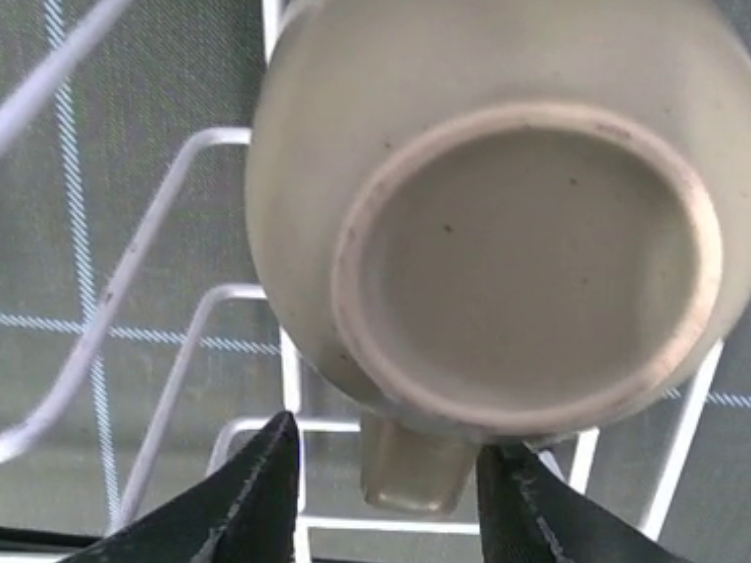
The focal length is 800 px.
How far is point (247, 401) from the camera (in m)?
0.190
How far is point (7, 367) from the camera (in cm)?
18.9
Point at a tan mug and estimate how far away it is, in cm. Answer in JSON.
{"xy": [513, 169], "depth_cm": 7.7}
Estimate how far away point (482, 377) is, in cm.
9.1
